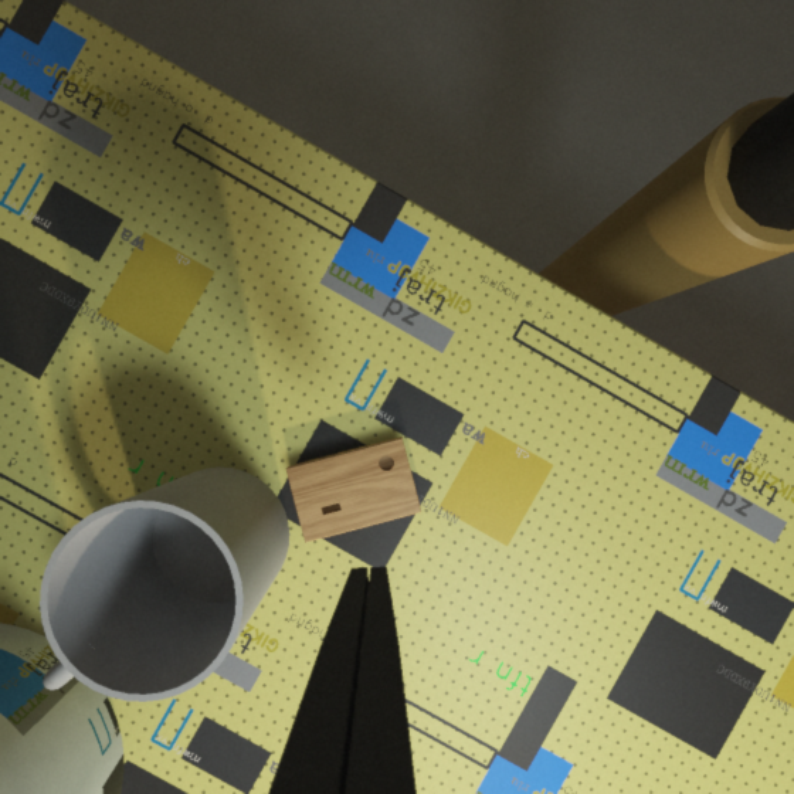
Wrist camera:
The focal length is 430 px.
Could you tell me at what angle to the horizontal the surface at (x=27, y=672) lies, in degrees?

81

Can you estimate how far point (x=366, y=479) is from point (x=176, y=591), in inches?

5

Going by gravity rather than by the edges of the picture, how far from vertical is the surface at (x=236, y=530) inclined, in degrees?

0

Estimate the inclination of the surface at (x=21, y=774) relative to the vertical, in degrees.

10

